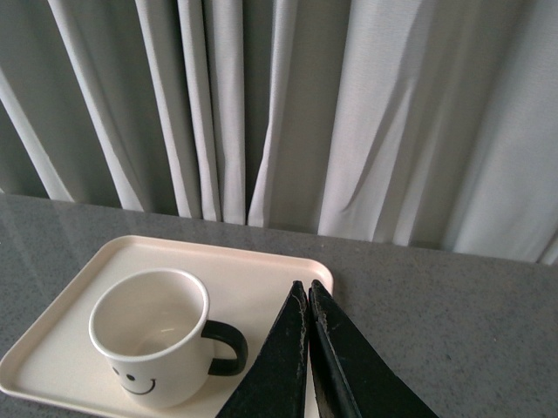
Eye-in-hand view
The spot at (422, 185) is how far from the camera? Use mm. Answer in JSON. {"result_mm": 424}
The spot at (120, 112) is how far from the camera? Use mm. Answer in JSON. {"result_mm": 463}
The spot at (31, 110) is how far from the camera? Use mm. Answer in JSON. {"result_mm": 475}
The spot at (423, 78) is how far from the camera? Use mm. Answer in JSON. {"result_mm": 333}
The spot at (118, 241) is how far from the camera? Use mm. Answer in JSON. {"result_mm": 476}
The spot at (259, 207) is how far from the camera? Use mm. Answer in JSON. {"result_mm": 497}
